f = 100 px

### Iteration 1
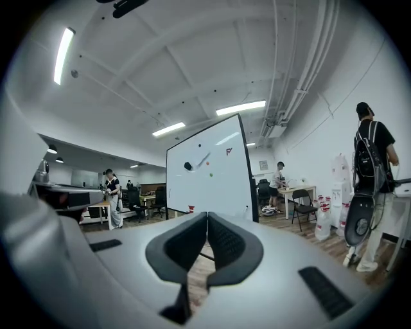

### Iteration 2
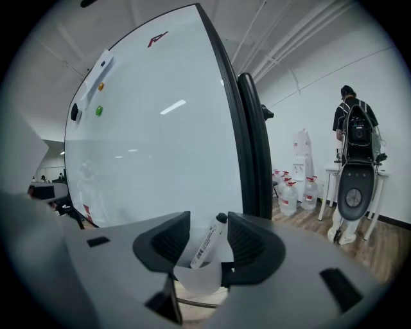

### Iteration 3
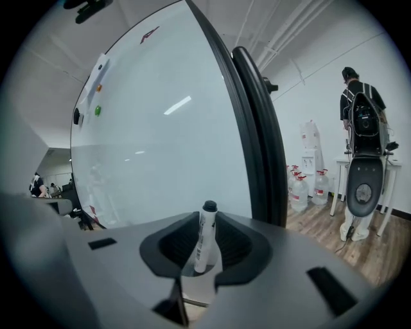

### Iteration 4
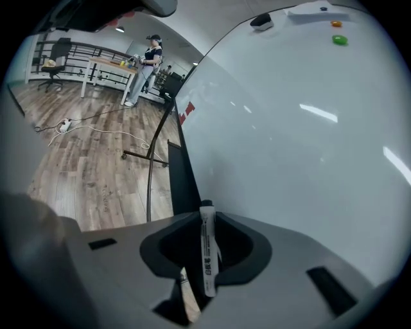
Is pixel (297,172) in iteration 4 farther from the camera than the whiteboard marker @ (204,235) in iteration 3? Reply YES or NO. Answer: NO
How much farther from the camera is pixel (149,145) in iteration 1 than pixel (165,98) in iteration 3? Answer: 413 cm
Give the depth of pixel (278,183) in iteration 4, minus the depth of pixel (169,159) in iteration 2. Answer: -5 cm
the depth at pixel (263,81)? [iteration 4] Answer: 12 cm
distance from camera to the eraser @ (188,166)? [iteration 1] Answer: 107 cm
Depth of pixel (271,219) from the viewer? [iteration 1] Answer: 221 cm
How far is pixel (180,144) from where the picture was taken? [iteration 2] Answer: 13 cm
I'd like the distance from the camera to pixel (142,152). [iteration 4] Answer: 127 cm
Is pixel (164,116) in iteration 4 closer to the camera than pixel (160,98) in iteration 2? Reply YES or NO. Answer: NO
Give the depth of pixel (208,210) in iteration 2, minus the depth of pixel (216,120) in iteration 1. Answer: -366 cm
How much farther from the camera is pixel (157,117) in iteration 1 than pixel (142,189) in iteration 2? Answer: 328 cm
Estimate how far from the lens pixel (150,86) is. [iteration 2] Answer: 14 cm
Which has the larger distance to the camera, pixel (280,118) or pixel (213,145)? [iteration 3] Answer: pixel (280,118)
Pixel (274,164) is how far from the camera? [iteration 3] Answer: 9 cm
